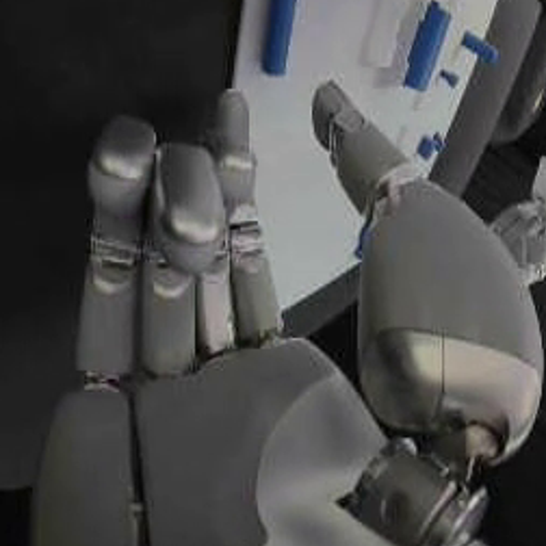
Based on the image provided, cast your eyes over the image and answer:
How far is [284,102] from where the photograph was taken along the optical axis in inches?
6.84

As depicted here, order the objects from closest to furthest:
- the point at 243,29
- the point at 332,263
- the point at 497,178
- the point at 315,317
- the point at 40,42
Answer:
the point at 40,42, the point at 243,29, the point at 332,263, the point at 315,317, the point at 497,178

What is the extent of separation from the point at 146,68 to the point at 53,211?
0.279ft

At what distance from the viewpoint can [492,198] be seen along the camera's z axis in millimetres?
1684

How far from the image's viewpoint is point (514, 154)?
6.584 feet

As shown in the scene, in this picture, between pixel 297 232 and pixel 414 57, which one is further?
pixel 297 232

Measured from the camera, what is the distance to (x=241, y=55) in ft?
0.44

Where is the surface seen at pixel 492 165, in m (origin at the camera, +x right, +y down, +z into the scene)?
(1.796, -0.591, 1.891)

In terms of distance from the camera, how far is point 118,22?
0.319 feet

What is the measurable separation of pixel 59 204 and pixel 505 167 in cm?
276.4

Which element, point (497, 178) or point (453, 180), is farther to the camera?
point (497, 178)

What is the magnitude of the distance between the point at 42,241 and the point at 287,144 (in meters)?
0.17

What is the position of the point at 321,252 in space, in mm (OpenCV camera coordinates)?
(57, -19, 344)

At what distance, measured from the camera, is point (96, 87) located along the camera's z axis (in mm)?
111

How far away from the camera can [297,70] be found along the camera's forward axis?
0.532 feet

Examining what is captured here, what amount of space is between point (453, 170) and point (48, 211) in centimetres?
67.3

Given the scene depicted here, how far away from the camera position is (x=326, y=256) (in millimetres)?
361

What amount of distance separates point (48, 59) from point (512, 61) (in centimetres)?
75.1

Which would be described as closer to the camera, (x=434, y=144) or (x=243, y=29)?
(x=243, y=29)

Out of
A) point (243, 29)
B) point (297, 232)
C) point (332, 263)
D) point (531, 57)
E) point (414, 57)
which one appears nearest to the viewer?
point (243, 29)

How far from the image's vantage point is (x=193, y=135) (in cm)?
15.6

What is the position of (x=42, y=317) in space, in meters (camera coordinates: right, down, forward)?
(-0.166, 0.036, 0.179)
